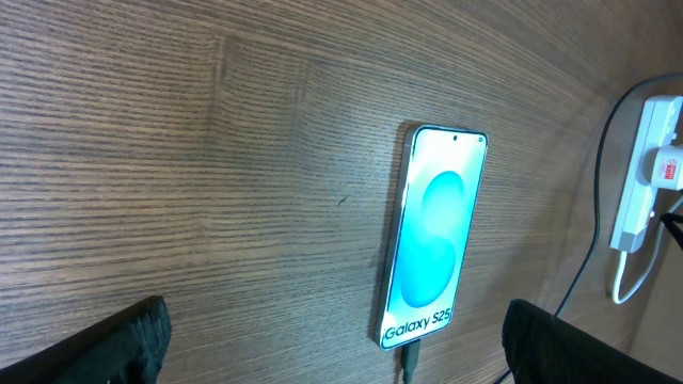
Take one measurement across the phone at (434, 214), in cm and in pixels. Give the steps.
Actual span ≈ 14.3 cm
Edge pixels: (415, 338), (448, 128)
Apparent span = sqrt((448 - 415)^2 + (338 - 128)^2) = 213 px
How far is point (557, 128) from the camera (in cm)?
30.3
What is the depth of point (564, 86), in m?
0.29
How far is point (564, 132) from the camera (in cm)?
31.1
